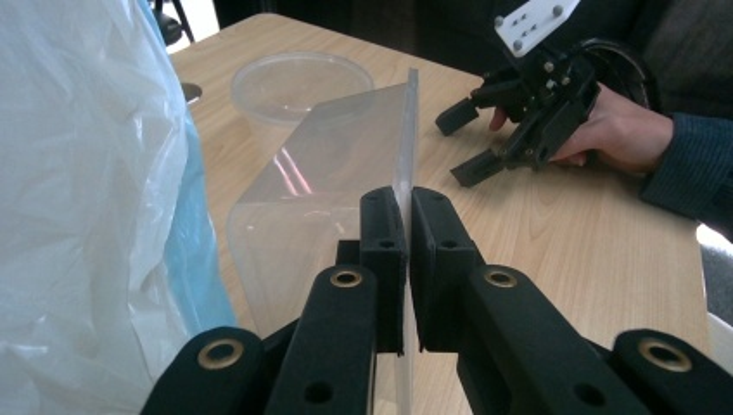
How far is the surface at (291, 78) from me, looking through this camera? I need it in m. -> Approx. 0.351 m
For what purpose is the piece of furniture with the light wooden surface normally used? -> It is normally used to support objects at a convenient height.
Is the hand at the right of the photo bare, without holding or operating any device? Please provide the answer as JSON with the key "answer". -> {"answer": "no"}
how far away is the surface at (173, 196) from the worktop at (562, 223)
I need it in m. -> Approx. 0.301 m
At what distance from the camera does the worktop at (562, 223) appear? I need it in m. -> Approx. 0.317 m
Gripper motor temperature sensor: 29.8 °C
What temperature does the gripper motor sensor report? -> 29.8 °C
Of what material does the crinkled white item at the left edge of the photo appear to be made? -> Thin plastic film
